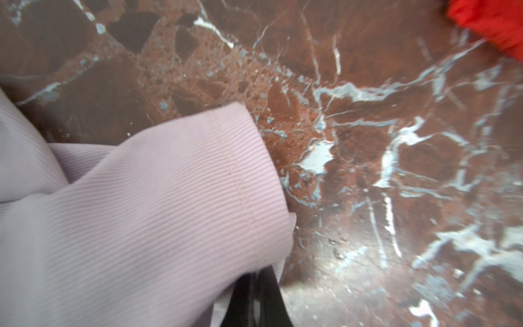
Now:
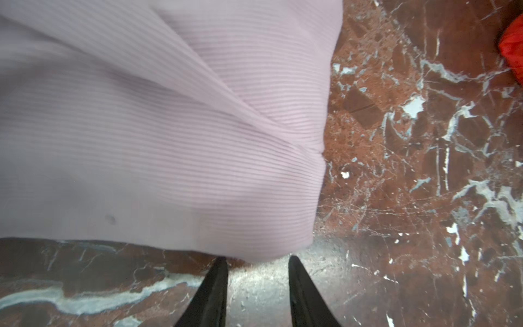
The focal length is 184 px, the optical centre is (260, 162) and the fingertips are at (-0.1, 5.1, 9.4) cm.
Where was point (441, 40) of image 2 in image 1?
[342, 49]
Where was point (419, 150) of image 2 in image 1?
[339, 213]
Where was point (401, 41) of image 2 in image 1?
[277, 78]
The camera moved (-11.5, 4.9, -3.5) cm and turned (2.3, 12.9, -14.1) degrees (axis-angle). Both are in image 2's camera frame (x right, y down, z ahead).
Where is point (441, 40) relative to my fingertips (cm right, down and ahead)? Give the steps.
Same point in image 1: (342, 49)
Lens distortion: small
With the camera's turn undone = (342, 49) rotated by (-2.3, -12.9, 14.1) degrees = (316, 84)
Shift in x = 316 - 441 = -125 px
Pixels from centre = 316 - 260 = 56 px
Depth = (focal length * move right - pixels from centre * move ahead) / shift = (184 * (-11.5) - 56 * (-3.5)) / (-125) = (-2116 - (-196)) / (-125) = -1920 / (-125) = 15.4 cm
Right of the camera: about 15.2 cm
Down from the camera: about -9.6 cm
Offset = (right, down, depth) - fingertips = (15.2, -9.6, 15.4) - (-0.1, 5.1, 9.4) = (15.3, -14.7, 6.0) cm
Would closing now pinch that exact spot? no
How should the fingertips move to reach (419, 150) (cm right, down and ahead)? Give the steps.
Same point in image 1: (339, 213)
Lens distortion: small
With the camera's turn undone = (339, 213) rotated by (-2.3, -12.9, 14.1) degrees = (280, 230)
Shift in x = 280 - 419 = -139 px
Pixels from centre = 280 - 260 = 20 px
Depth = (focal length * move right - pixels from centre * move ahead) / shift = (184 * (-11.5) - 20 * (-3.5)) / (-139) = (-2116 - (-70)) / (-139) = -2046 / (-139) = 14.7 cm
Right of the camera = (x - centre x) * depth / focal length = (419 - 260) * 14.7 / 184 = 12.7 cm
Down from the camera = (y - centre y) * depth / focal length = (150 - 162) * 14.7 / 184 = -1.0 cm
Offset = (right, down, depth) - fingertips = (12.7, -1.0, 14.7) - (-0.1, 5.1, 9.4) = (12.8, -6.1, 5.3) cm
Would closing now pinch that exact spot? no
